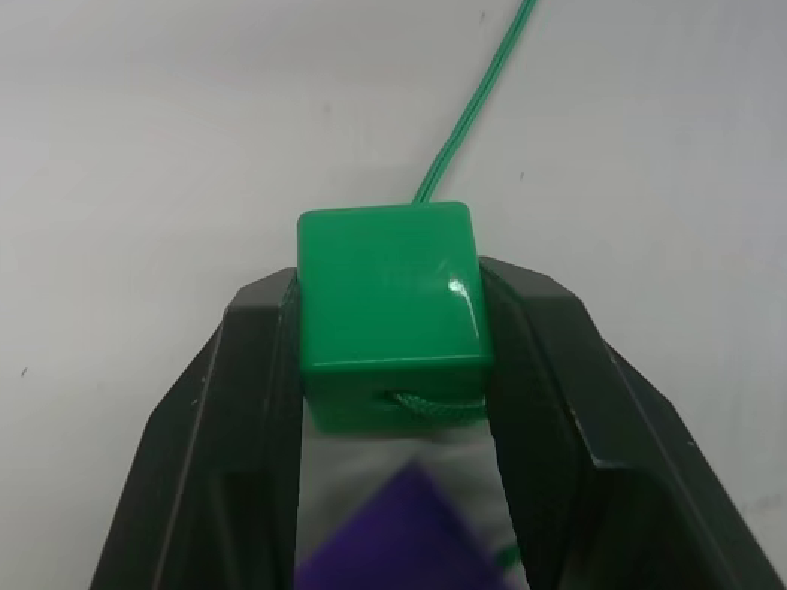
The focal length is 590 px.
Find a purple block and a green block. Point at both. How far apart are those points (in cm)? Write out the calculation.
Purple block: pixel (405, 536), depth ~ 9.0 cm
Green block: pixel (387, 306), depth ~ 8.5 cm
Difference across the image ~ 3.6 cm
Depth difference = 9.0 - 8.5 = 0.5 cm
Total distance = sqrt(difference across the image**2 + depth difference**2) = sqrt(3.6**2 + 0.5**2) = 3.6 cm
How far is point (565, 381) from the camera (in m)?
0.06
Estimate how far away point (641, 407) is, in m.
0.06
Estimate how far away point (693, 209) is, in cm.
11.2
